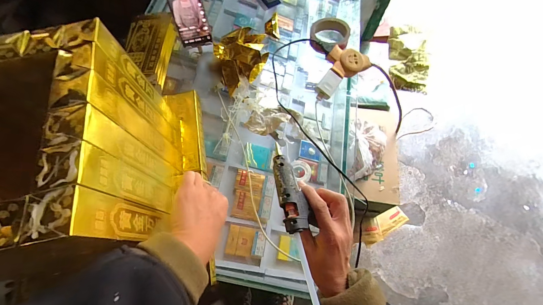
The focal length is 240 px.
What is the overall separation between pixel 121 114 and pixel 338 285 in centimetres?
35.3

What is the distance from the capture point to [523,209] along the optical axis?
1.205m

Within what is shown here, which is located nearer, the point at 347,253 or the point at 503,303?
the point at 347,253

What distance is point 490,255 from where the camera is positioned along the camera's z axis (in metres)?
1.115

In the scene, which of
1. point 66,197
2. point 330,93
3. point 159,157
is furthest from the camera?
point 330,93

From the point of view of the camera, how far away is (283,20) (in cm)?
84.5

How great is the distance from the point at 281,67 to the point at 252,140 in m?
0.289

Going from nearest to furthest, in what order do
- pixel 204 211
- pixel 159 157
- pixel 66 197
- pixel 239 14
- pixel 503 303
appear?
1. pixel 66 197
2. pixel 204 211
3. pixel 159 157
4. pixel 239 14
5. pixel 503 303

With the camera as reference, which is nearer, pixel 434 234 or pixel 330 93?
pixel 330 93

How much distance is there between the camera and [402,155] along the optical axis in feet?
4.363

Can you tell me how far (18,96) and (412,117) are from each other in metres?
1.611

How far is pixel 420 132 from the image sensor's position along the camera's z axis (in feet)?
4.483

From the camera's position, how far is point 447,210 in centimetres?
121.1

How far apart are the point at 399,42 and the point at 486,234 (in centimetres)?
110.4

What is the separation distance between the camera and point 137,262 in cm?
21.1

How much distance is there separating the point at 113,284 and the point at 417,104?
1744mm

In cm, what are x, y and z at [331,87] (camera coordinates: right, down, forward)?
(13.0, -14.1, 52.1)

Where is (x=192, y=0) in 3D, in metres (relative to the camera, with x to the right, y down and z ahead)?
(-0.177, -0.341, 0.533)

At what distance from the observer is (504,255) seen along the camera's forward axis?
44.06 inches

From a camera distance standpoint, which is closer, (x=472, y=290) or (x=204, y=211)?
(x=204, y=211)

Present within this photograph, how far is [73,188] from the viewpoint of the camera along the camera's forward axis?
20.2cm

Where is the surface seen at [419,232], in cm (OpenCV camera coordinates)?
(73.6, 39.7, 118.8)

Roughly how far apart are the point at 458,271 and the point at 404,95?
3.272 ft
